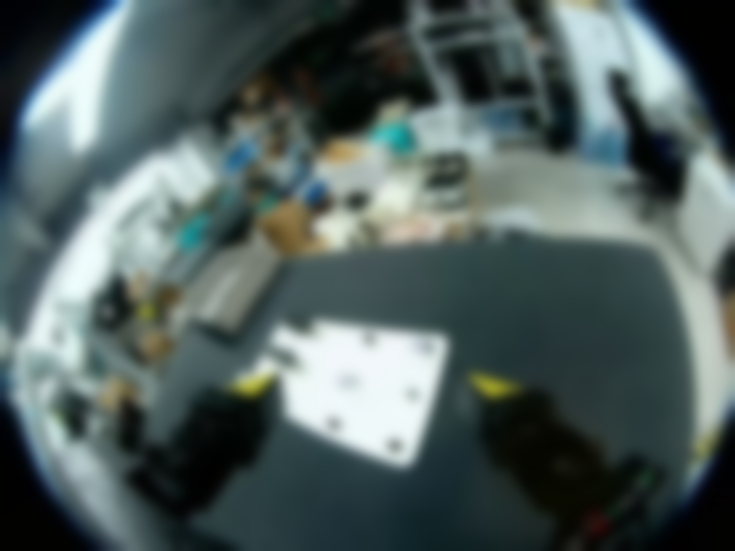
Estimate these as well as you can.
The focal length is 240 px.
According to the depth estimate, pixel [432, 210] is 835 mm from the camera.
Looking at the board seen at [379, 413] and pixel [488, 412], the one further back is the board seen at [379, 413].
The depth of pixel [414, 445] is 207 mm.
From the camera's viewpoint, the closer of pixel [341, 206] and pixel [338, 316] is pixel [338, 316].
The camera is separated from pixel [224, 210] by 1260 mm.
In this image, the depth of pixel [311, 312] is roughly 420 mm.
